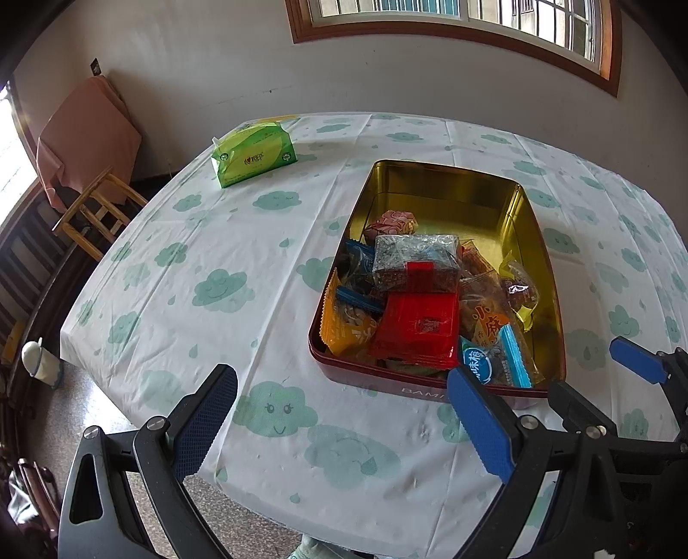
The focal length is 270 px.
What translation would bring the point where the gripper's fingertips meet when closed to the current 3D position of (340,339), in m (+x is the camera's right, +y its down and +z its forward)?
(-0.001, -0.007, 0.026)

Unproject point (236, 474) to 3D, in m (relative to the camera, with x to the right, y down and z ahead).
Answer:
(-0.081, 0.138, 0.155)

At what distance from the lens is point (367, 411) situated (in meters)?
0.177

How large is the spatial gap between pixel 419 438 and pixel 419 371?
5.1 cm

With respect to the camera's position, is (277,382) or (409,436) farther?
(277,382)

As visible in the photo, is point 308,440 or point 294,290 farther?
point 294,290

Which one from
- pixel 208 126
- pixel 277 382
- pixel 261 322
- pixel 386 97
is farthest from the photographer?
pixel 208 126

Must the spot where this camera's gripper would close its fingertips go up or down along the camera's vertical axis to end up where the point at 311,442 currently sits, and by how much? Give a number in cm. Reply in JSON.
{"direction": "down", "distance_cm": 7.2}

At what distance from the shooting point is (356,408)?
179mm

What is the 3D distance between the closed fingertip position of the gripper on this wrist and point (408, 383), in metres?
0.046

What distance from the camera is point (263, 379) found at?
19.9 centimetres

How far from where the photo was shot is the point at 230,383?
3.92 inches

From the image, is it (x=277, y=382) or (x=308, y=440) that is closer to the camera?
(x=308, y=440)

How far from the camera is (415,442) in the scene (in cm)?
15.9

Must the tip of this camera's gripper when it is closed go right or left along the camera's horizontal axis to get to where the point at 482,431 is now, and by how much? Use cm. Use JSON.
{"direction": "right", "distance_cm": 4.8}

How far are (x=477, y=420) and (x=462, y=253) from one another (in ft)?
0.554

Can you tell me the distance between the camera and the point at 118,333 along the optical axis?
0.797 ft

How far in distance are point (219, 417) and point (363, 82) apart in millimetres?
1307

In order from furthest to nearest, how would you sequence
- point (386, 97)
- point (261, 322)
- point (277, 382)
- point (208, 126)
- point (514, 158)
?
1. point (208, 126)
2. point (386, 97)
3. point (514, 158)
4. point (261, 322)
5. point (277, 382)

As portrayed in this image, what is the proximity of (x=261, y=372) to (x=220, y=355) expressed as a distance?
45mm

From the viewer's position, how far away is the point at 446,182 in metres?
0.273

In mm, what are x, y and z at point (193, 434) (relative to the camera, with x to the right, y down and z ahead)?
(-49, 47, 68)

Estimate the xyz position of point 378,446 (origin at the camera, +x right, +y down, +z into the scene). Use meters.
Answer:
(0.025, 0.107, 0.161)

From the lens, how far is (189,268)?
285mm

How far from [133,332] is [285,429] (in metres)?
0.225

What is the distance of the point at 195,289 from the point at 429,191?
0.295 meters

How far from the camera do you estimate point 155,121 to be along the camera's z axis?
50.16 inches
